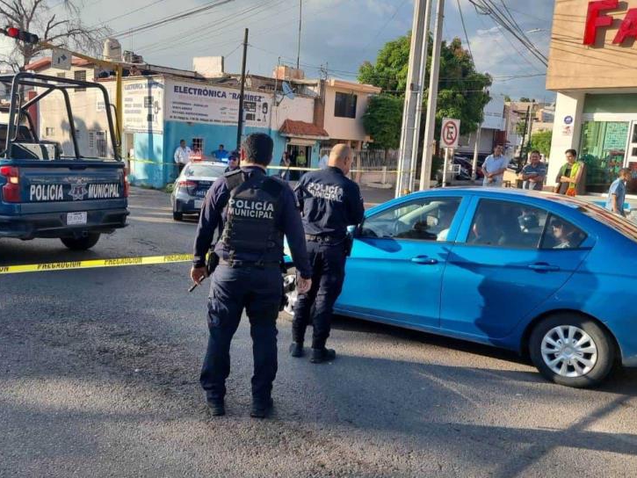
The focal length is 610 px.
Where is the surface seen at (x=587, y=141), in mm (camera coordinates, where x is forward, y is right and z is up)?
(16724, 7338, 2651)

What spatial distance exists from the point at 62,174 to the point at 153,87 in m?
17.8

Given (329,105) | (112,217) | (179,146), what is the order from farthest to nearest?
(329,105)
(179,146)
(112,217)

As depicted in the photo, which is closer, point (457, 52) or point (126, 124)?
point (126, 124)

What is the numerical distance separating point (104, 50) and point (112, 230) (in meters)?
25.6

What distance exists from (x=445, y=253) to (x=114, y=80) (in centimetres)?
2406

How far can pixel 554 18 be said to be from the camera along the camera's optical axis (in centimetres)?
1609

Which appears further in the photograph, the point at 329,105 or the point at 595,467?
the point at 329,105

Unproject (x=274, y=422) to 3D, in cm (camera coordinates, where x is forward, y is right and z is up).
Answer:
(381, -28, -115)

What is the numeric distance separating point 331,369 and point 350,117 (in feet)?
98.6

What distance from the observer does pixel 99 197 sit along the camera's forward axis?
25.2 ft

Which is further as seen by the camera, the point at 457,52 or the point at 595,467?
the point at 457,52

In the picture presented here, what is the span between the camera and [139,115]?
24.8 metres

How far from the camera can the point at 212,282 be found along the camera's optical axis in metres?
3.86

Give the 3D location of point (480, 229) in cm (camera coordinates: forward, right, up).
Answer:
(511, 135, 8)

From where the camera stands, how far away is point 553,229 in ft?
15.8

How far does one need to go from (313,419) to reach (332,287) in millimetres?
1278

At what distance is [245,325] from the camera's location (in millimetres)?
5795

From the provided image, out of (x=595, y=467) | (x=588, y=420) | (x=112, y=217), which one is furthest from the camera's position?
(x=112, y=217)

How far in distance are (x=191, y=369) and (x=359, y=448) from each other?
1.62m

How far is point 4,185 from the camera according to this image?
6853mm

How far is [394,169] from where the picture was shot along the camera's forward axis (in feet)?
120

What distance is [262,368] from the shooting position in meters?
3.81
